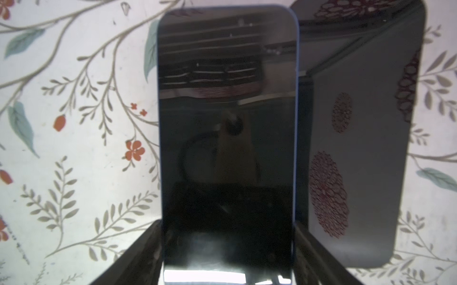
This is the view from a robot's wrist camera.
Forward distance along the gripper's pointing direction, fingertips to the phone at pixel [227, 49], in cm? about 2.9 centimetres
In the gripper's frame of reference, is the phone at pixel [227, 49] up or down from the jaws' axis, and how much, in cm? 9.0 centimetres up
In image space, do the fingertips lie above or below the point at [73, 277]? above
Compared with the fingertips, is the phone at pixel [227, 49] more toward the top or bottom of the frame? top
